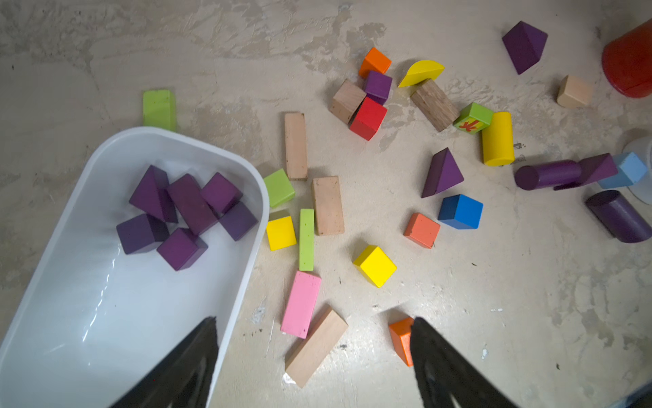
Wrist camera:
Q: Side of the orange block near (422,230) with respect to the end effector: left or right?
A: With the gripper as reference, the orange block near (422,230) sits to the right.
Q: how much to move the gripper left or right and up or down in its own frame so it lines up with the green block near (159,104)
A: In the gripper frame, pointing the fingers straight at the green block near (159,104) calls for a shift of 17.4 centimeters to the left and 6.0 centimeters up.
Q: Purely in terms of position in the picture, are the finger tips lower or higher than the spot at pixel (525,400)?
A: In the picture, the finger tips appear higher than the spot at pixel (525,400).
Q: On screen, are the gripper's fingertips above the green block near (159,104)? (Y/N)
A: N.
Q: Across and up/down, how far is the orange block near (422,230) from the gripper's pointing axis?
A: The in-plane displacement from the gripper axis to the orange block near (422,230) amounts to 12.3 centimeters to the right and 6.1 centimeters down.
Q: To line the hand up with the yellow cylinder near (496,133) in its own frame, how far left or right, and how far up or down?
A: To line the gripper up with the yellow cylinder near (496,133) in its own frame, it should move 22.1 centimeters to the right and 2.9 centimeters up.
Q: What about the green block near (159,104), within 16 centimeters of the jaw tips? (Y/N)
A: N
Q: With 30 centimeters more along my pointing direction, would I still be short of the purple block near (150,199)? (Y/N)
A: N
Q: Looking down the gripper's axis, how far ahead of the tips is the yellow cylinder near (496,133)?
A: Along where the gripper points, the separation between its tips and the yellow cylinder near (496,133) is 21.6 centimeters.
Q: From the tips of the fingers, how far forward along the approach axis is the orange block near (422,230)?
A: The orange block near (422,230) lies ahead of the gripper tips, along the gripper axis, by 15.5 centimeters.
